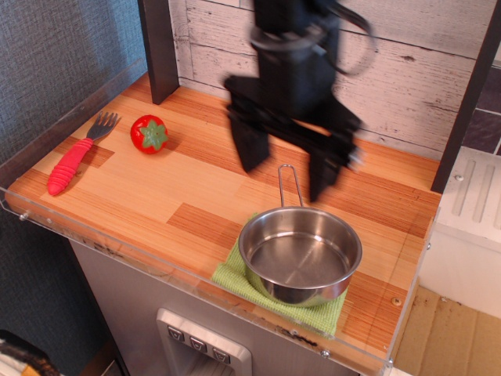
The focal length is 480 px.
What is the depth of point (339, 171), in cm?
31.2
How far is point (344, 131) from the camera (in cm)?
26.7
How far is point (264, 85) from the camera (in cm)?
28.1
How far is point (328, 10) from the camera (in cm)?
24.7
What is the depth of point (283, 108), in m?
0.282
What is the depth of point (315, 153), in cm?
28.2
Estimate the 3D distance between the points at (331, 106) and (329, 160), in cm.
3.4
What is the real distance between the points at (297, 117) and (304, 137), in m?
0.019
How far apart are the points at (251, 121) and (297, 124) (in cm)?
3.3
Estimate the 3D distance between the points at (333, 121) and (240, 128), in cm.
6.9
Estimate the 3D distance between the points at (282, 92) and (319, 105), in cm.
2.6
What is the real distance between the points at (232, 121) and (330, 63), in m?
0.074
